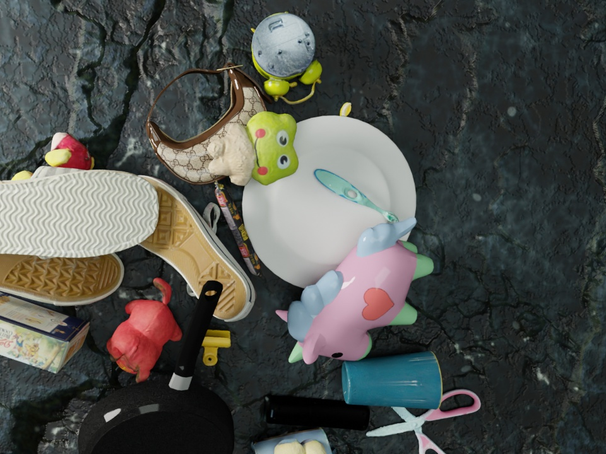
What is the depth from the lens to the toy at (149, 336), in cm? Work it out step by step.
Edges: (170, 285), (111, 356)
Physical span across the line of sight ≈ 12.1 cm
Span in pixels = √((170 − 111)² + (356 − 285)²) = 92 px
Focal length ≈ 580 px
Distance = focal length × physical span / span in pixels = 580 × 12.1 / 92 = 76.3 cm
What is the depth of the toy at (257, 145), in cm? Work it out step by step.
Edges: (207, 149), (295, 150)
Physical span across the line of sight ≈ 10.9 cm
Span in pixels = √((295 − 207)² + (150 − 149)²) = 88 px
Distance = focal length × physical span / span in pixels = 580 × 10.9 / 88 = 71.8 cm
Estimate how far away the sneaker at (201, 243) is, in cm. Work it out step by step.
Edges: (139, 176), (255, 292)
Physical span across the line of sight ≈ 21.6 cm
Span in pixels = √((255 − 139)² + (292 − 176)²) = 164 px
Distance = focal length × physical span / span in pixels = 580 × 21.6 / 164 = 76.4 cm
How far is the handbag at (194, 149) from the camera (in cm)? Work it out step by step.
Edges: (235, 65), (170, 171)
Physical span across the line of sight ≈ 16.1 cm
Span in pixels = √((235 − 170)² + (171 − 65)²) = 124 px
Distance = focal length × physical span / span in pixels = 580 × 16.1 / 124 = 75.3 cm
